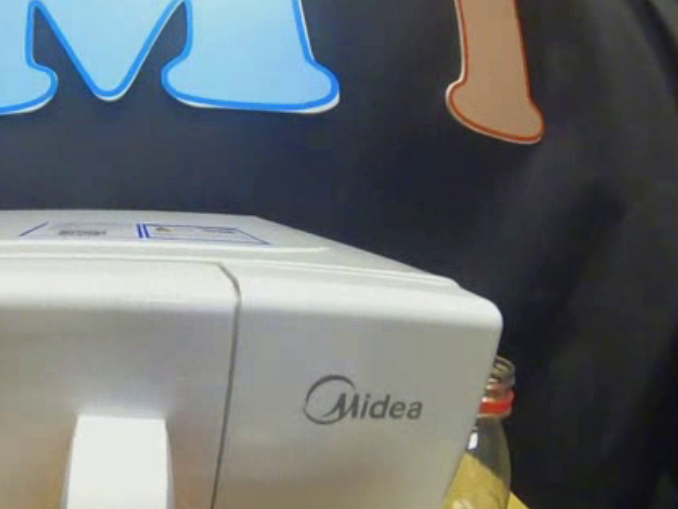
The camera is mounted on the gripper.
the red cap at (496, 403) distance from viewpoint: 0.172 metres
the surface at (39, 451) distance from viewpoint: 0.092 metres
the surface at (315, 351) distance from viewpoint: 0.112 metres
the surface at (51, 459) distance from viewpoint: 0.093 metres
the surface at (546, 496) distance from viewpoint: 0.591 metres
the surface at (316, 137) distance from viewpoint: 0.460 metres
